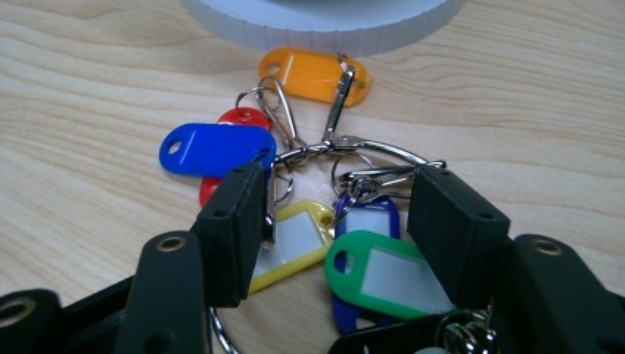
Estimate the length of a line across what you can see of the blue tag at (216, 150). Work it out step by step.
Real size ≈ 4.3 cm
Edge pixels: (161, 147), (274, 154)
Apparent size = √((274 - 161)² + (154 - 147)²) = 113 px
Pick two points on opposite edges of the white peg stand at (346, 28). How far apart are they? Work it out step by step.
Real size ≈ 10.8 cm
Edge pixels: (210, 28), (438, 28)
Apparent size = 438 - 210 = 228 px
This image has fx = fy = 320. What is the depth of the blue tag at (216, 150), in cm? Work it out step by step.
Distance from the camera = focal length · real size / apparent size = 320 · 4.3 / 113 = 12.2 cm
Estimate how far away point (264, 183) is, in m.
0.097
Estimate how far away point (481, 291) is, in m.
0.071
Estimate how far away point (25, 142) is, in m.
0.127
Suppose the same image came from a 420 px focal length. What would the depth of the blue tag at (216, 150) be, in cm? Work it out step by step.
Distance from the camera = focal length · real size / apparent size = 420 · 4.3 / 113 = 16.0 cm
